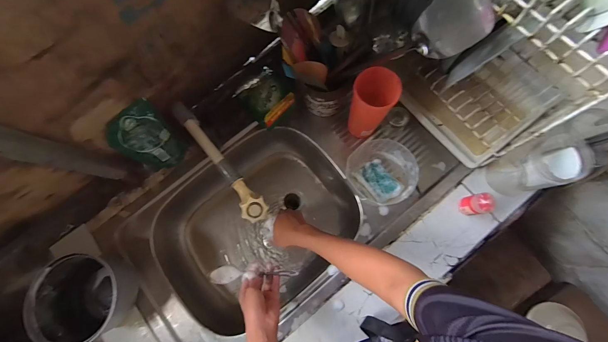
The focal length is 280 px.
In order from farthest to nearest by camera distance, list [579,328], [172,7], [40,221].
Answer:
[579,328]
[40,221]
[172,7]

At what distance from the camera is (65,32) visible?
363mm

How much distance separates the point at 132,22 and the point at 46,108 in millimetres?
188

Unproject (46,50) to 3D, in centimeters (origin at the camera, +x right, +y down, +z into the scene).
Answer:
(-32.5, -15.2, 36.1)

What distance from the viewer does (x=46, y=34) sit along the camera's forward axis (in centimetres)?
34.9

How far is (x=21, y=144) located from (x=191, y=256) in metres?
0.427

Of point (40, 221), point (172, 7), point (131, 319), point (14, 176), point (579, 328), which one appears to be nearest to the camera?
point (172, 7)

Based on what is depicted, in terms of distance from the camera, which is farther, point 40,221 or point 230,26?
point 40,221

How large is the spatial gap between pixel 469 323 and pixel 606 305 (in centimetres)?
117.0

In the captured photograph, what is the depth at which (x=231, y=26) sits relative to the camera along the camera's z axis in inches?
22.27

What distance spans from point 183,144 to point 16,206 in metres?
0.335

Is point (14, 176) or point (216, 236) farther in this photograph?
point (216, 236)

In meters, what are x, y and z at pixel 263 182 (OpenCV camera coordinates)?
(-0.116, 0.035, 0.819)

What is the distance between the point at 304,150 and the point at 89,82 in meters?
0.486

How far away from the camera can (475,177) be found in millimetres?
651

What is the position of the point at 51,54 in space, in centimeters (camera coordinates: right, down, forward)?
(-33.1, -15.2, 37.4)

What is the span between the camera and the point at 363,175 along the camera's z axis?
0.649 metres

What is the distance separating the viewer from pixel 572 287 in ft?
2.873

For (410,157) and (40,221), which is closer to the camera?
(410,157)

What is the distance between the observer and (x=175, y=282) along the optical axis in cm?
66.4

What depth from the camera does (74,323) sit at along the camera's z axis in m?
0.593

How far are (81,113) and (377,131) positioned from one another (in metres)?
0.607

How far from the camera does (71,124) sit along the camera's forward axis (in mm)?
493
